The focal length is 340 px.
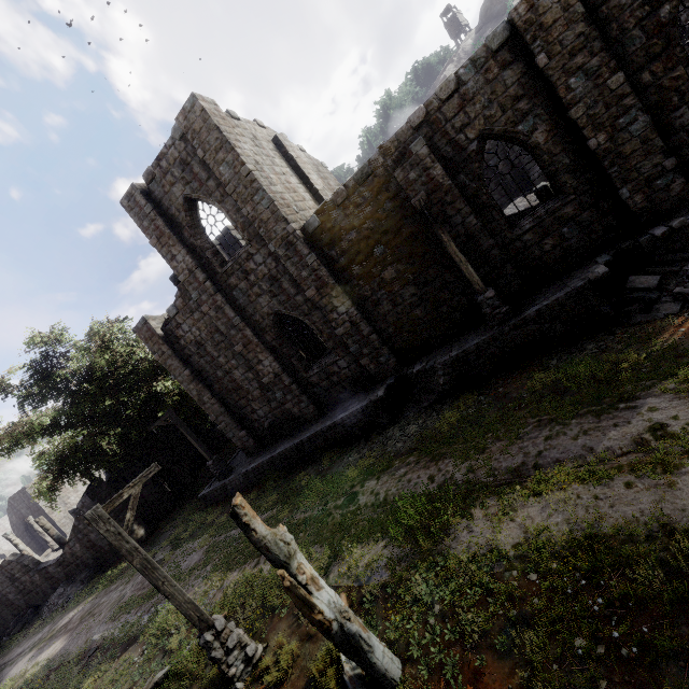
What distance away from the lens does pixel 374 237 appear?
501 inches

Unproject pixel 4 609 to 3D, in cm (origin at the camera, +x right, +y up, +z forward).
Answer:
(-2469, -1929, 2505)

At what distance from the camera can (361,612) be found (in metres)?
6.92

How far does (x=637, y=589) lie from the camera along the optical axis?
4.48m

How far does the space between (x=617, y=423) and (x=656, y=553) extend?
8.85 feet

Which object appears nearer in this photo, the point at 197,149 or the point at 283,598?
the point at 283,598

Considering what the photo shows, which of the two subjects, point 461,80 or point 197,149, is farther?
point 197,149

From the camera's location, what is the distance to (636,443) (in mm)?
6207

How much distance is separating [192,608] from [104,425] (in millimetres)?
15777

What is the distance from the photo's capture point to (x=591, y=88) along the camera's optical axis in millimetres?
9227

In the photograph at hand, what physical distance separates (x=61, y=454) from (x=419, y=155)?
72.6 feet

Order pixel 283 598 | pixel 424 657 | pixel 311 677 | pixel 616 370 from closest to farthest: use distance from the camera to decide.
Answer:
pixel 424 657 → pixel 311 677 → pixel 616 370 → pixel 283 598

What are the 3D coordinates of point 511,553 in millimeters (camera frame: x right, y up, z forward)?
(2887, -3611, 5941)

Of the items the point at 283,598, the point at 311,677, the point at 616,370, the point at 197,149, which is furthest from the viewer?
the point at 197,149

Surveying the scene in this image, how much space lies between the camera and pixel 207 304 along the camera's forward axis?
15.7 meters

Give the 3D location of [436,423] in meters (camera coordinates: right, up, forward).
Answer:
(2.89, -2.48, 10.80)

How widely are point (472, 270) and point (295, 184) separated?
10.0 m

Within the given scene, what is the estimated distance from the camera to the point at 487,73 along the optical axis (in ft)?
32.8

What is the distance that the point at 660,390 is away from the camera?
675 centimetres

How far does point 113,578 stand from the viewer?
18516 mm

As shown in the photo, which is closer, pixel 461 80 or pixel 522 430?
pixel 522 430

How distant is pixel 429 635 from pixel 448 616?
1.43ft

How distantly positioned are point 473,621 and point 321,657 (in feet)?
9.92
